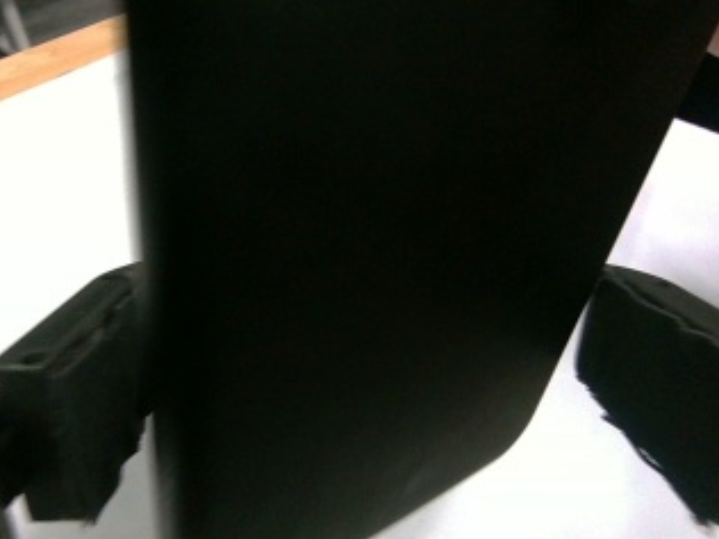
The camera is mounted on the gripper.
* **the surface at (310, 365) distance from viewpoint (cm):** 6.7
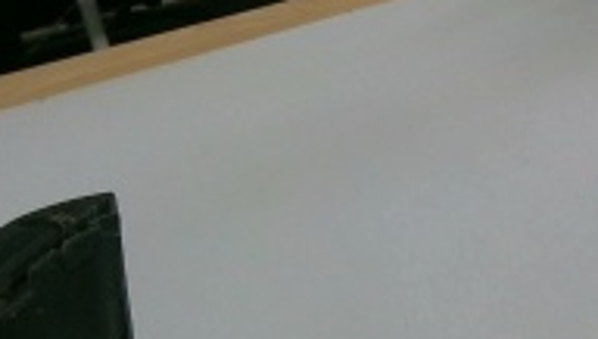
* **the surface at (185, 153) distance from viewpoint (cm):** 33.9
